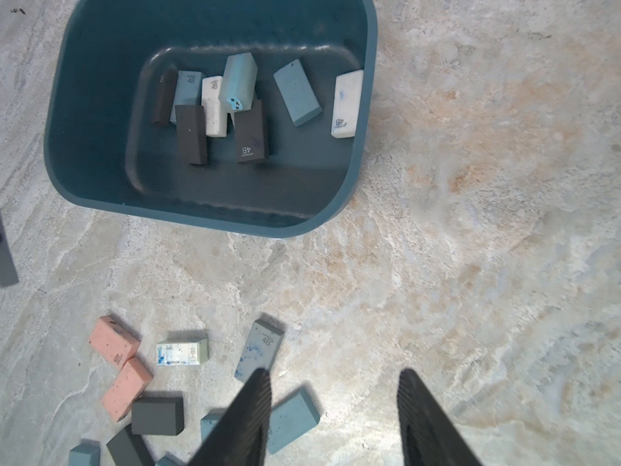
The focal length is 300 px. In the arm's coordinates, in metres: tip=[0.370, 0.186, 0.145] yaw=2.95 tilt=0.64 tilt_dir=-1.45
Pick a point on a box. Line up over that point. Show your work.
Box: at (85, 91)
Going straight down, the gripper lands at: (376, 316)
Error right in the picture ≈ -0.231 m
Error up in the picture ≈ 0.165 m
Picture right, in the arm's axes = (cos(yaw), sin(yaw)) = (cos(2.95), sin(2.95)) = (-0.982, 0.190)
Picture up, in the arm's axes = (-sin(yaw), cos(yaw)) = (-0.190, -0.982)
Move = error right × picture right + error up × picture up = -0.231 × (-0.982, 0.190) + 0.165 × (-0.190, -0.982) = (0.195, -0.206) m
New position = tip + move = (0.370, 0.186) + (0.195, -0.206) = (0.565, -0.020) m
Distance to move = √(0.195² + (-0.206)²) = 0.284 m
Lined up before moving (within 0.02 m)? 0.284 ≥ 0.02, so no
